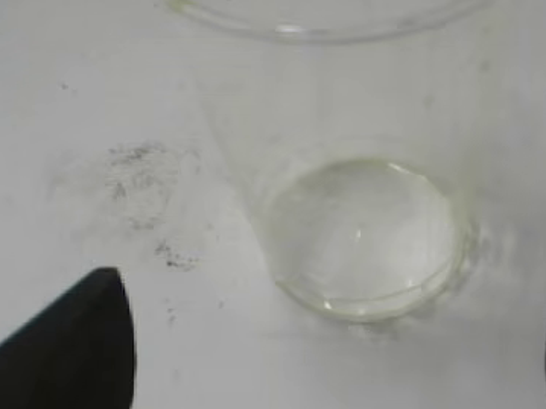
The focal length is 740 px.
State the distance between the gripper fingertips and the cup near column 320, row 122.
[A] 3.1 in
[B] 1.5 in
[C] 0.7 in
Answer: B
